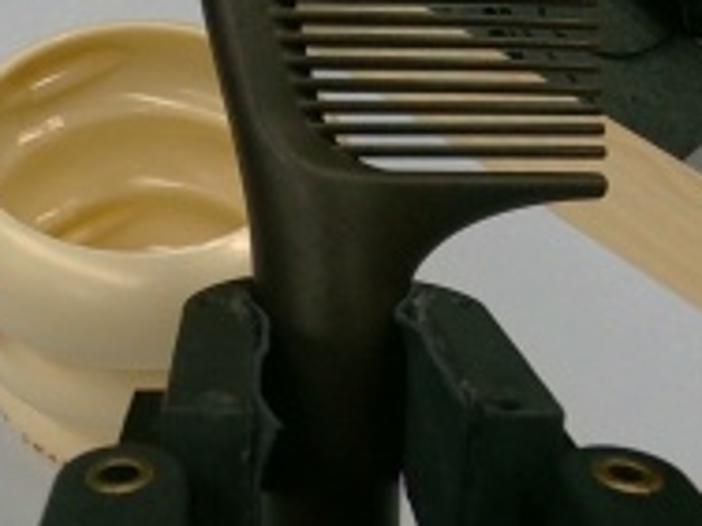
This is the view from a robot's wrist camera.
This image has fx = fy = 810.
What's the camera depth reading for the comb at (405, 24) (m)? Roughly is fine. Reply in plain English. I'd estimate 0.10 metres.
Is it the case that the cup at (87, 207) is closer to the camera than the point at (621, 233)? (yes/no) Yes.
camera to the point at (308, 434) distance pls
In m, please. Roughly is fine. Reply in plain English. The point at (308, 434) sits about 0.09 metres away.
